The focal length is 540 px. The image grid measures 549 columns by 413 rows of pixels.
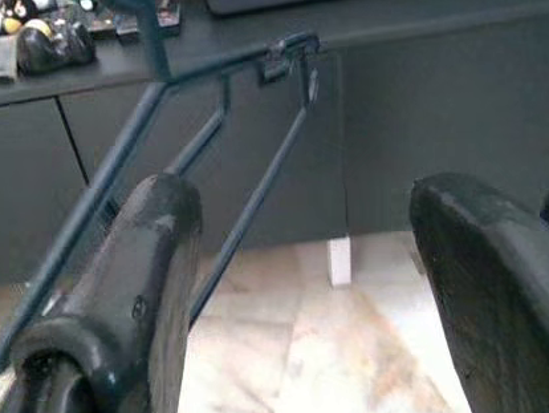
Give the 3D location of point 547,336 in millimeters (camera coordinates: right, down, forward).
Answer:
(31, 14, 65)

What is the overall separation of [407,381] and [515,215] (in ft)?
2.993

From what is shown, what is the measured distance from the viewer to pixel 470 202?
85 mm

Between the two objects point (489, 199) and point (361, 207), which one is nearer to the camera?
point (489, 199)

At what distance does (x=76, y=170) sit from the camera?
2.531 feet

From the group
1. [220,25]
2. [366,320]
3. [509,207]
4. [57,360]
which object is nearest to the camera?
[57,360]

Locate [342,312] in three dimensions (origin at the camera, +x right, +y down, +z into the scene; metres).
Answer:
(0.127, 0.199, 1.057)

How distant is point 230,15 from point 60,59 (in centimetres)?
26.3

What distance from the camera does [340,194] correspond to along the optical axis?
83.1 cm

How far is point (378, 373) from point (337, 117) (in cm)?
45.3

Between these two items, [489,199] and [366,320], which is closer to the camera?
[489,199]

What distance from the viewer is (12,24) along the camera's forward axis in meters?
0.899

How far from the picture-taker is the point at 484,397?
0.082 meters

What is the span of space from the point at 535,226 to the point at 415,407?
891 millimetres

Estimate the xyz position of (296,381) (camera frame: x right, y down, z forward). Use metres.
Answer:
(0.035, 0.297, 0.953)

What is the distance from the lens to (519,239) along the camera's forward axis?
0.074 metres

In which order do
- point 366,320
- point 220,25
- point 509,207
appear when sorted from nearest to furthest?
1. point 509,207
2. point 220,25
3. point 366,320

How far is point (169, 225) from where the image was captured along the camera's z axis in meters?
0.076

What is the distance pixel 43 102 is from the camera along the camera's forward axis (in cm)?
70.9

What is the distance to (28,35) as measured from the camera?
0.713 meters

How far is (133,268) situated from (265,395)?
926mm

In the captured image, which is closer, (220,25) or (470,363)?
(470,363)

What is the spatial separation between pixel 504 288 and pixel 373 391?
907 mm
